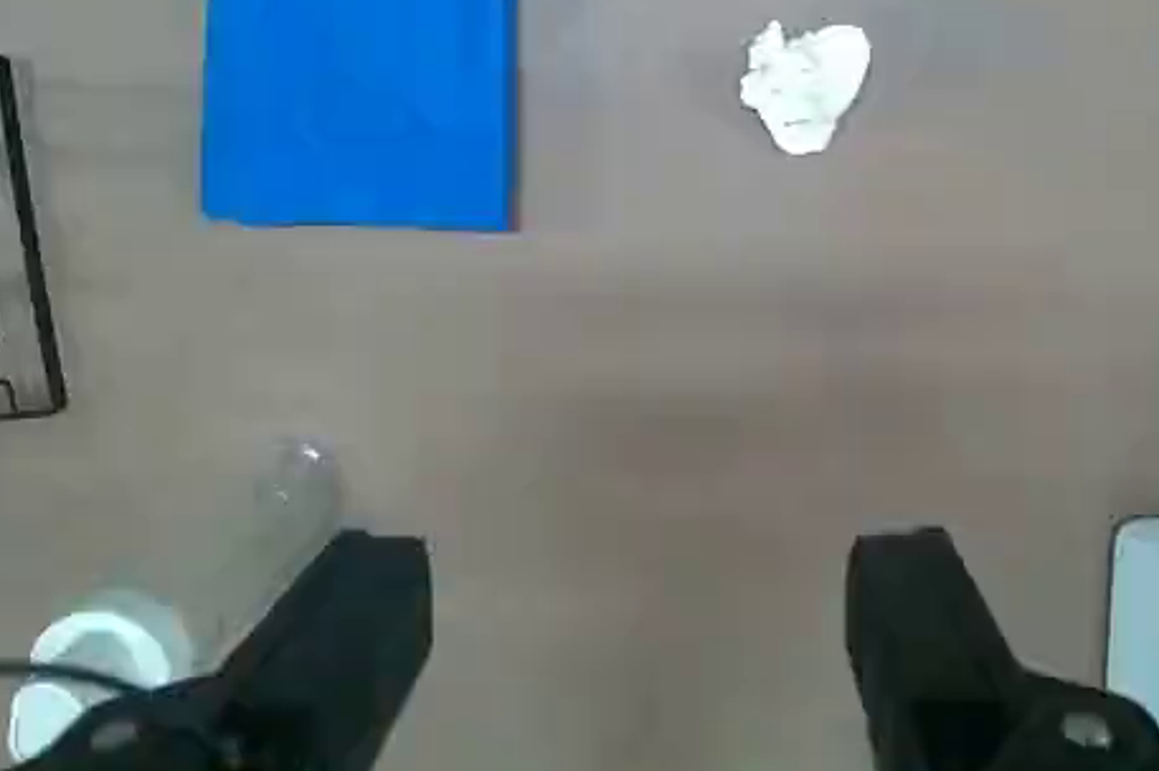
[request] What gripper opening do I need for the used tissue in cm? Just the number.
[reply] 7.3
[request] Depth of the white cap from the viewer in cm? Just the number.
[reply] 41.9
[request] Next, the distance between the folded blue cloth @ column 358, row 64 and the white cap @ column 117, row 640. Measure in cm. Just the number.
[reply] 32.9
